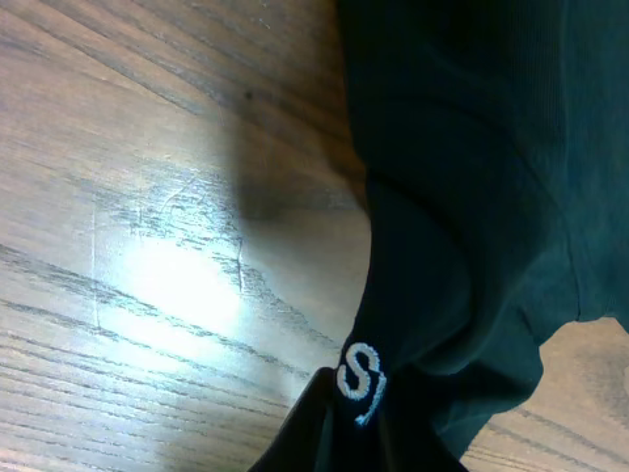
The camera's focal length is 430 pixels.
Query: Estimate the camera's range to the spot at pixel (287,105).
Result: 0.151 meters from the camera.
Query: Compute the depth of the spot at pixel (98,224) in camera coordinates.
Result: 0.155 meters from the camera.
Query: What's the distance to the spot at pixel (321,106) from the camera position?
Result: Roughly 0.152 meters from the viewpoint.
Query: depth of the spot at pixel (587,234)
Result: I'd estimate 0.174 meters.
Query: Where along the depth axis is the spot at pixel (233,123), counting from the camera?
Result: I'd say 0.151 meters.
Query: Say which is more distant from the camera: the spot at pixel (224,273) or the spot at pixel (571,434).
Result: The spot at pixel (571,434).
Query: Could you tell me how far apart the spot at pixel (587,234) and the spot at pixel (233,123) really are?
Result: I'd say 0.152 meters.
